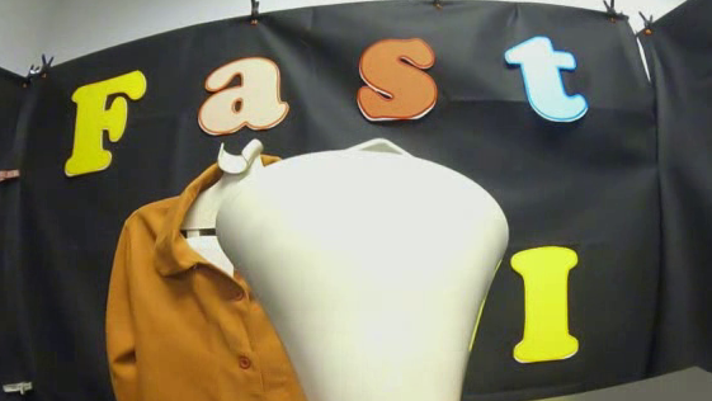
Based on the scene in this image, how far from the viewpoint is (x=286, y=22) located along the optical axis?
101.6cm

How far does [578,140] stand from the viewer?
90.8cm

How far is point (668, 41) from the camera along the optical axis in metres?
0.865

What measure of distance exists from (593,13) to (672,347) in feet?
3.598

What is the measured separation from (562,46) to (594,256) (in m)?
0.642

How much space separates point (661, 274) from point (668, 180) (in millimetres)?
285

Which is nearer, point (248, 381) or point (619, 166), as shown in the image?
point (248, 381)

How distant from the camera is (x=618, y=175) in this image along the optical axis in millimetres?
898

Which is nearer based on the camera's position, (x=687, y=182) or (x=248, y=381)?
(x=248, y=381)

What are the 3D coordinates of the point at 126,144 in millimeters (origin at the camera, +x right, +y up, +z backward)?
(-605, 182, -969)

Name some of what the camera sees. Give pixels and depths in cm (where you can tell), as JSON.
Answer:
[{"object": "white garment steamer", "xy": [373, 310]}, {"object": "orange-brown button shirt", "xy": [191, 361], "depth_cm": 47.2}, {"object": "white hanger", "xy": [234, 168]}]

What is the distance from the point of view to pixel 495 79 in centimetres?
94.2

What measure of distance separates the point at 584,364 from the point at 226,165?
942mm

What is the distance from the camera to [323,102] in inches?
38.49

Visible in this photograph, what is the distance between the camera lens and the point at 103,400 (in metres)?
0.845

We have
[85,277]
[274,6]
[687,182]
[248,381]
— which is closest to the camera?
[248,381]

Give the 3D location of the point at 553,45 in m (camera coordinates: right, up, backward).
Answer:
(0.512, 0.491, -0.949)

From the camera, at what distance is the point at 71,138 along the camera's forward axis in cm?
98.2
